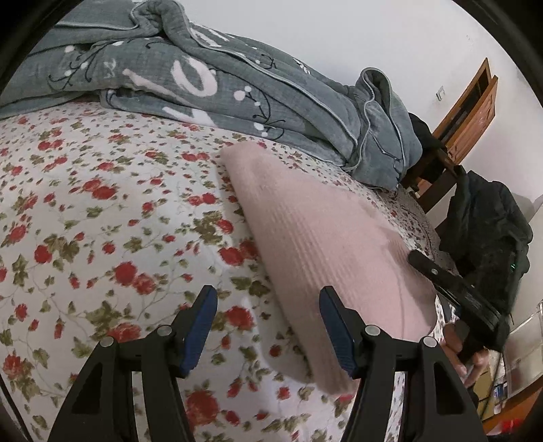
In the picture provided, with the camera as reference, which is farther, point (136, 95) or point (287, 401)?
point (136, 95)

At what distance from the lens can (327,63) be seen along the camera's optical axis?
22.40 inches

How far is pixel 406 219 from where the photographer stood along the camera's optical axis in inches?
23.43

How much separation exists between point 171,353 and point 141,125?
1.079 feet

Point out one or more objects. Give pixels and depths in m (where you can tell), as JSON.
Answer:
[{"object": "floral bed sheet", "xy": [101, 217], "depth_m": 0.136}, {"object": "pink ribbed knit garment", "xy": [315, 245], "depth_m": 0.165}, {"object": "wooden chair", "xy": [468, 101]}, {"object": "crumpled grey quilt", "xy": [221, 81], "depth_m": 0.290}, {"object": "black jacket", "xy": [489, 221]}]

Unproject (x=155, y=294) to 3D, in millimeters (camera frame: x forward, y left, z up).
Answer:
(126, 78, -40)

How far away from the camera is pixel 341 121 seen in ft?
1.386

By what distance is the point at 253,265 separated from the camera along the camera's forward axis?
0.189 m

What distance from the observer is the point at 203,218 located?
19.8 centimetres

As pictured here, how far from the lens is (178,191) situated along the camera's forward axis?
0.205 m

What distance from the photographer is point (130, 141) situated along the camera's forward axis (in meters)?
0.217

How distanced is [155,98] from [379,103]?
0.611m

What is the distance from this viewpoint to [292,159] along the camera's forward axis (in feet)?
1.315

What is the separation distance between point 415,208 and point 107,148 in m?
0.919

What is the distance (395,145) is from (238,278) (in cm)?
61.5

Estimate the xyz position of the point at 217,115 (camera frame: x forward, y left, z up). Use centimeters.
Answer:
(33.0, 9.4, 22.2)

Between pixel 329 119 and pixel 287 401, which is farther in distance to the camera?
pixel 329 119

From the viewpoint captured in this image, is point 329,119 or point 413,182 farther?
point 413,182
